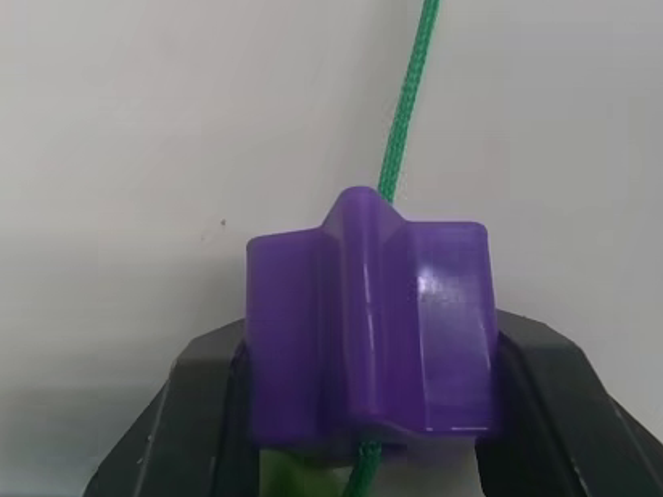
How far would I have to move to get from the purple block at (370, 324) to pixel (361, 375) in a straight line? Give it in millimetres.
6 mm
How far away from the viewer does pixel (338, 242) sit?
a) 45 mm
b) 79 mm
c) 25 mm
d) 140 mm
b) 79 mm
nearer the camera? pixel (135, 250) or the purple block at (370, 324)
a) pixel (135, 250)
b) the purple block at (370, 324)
b) the purple block at (370, 324)
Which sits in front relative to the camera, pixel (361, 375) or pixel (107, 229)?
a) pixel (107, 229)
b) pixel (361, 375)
b) pixel (361, 375)
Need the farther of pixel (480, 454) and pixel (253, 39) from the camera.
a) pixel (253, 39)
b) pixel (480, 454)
a) pixel (253, 39)
